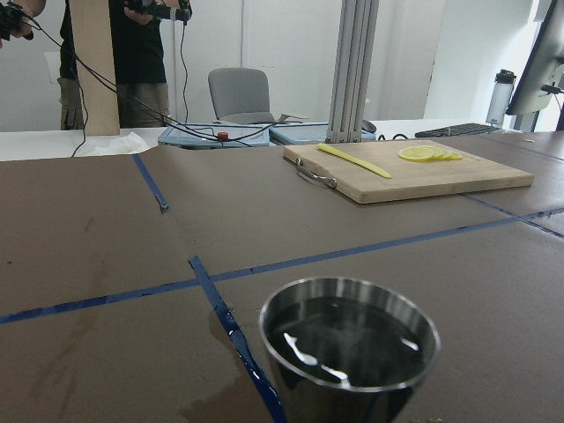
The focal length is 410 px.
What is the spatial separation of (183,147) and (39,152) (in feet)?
1.123

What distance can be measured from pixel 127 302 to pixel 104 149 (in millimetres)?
753

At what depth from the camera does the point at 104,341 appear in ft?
0.873

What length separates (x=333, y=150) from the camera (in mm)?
672

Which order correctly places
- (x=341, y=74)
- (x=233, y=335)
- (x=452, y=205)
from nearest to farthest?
(x=233, y=335)
(x=452, y=205)
(x=341, y=74)

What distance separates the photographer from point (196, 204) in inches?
19.30

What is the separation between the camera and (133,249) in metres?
0.380

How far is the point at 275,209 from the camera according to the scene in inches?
19.35

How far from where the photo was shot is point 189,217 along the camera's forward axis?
0.454 meters

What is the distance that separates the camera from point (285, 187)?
1.862ft

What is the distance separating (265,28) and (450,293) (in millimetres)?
2575

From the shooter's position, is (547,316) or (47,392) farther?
(547,316)

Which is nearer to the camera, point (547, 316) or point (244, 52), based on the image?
point (547, 316)

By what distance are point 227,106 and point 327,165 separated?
5.748ft

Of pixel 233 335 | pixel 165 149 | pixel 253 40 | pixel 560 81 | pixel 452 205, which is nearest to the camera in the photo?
pixel 233 335

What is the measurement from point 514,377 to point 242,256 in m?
0.230

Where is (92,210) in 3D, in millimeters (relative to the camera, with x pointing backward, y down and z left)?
(-456, -4, 211)

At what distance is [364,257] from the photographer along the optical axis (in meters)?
0.394

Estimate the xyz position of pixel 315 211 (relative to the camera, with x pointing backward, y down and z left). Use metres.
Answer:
(-0.494, -0.003, -0.039)

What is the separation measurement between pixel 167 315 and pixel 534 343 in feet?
0.864

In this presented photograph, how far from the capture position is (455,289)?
352mm

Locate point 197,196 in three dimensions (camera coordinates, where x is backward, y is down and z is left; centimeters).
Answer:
(-51.2, -2.1, 10.6)

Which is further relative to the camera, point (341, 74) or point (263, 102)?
point (263, 102)
